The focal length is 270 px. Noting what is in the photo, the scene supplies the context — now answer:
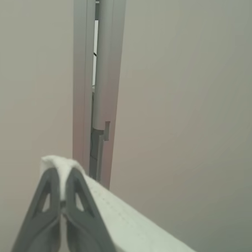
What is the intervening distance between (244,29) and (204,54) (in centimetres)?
7.3

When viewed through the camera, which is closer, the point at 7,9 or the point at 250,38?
the point at 7,9

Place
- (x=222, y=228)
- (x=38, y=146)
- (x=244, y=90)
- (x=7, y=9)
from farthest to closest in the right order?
(x=222, y=228)
(x=244, y=90)
(x=38, y=146)
(x=7, y=9)

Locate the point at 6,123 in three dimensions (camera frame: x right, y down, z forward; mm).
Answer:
(-175, -4, 382)

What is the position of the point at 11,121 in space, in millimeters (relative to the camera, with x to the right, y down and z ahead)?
(-167, -7, 383)

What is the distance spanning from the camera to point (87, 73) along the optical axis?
0.405 meters

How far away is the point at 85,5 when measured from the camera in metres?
0.373

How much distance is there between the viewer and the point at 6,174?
1.340 feet

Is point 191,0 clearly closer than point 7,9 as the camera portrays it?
No

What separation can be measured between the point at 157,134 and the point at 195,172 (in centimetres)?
11.7

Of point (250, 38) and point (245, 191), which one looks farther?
point (245, 191)

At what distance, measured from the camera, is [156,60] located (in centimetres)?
43.9

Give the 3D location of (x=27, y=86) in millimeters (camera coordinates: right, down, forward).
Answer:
(-138, -57, 376)

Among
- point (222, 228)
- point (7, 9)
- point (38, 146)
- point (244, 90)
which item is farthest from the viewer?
point (222, 228)

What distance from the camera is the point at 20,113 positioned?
0.385m

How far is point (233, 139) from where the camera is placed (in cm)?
54.0

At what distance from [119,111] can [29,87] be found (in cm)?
14.7

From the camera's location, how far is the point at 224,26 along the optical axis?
1.500 feet

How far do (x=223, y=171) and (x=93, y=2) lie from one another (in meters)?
0.384

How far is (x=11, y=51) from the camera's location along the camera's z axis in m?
0.352

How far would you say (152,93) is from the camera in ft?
1.498

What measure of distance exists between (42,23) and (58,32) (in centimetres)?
2.5

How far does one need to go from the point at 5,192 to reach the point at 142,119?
257mm
